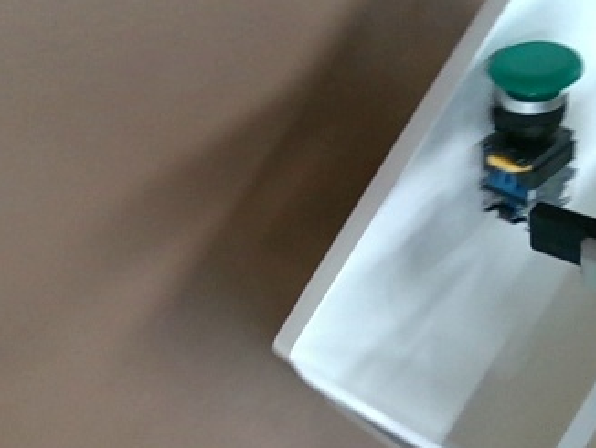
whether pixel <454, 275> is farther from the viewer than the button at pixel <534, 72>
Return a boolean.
true
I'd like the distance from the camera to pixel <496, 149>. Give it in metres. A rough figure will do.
0.33 m
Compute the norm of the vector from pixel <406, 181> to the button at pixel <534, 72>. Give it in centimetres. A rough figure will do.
7 cm
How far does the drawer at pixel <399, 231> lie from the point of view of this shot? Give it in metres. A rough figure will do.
0.32 m
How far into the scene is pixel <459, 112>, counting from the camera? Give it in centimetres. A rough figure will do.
31 cm
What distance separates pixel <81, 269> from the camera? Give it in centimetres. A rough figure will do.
31 cm
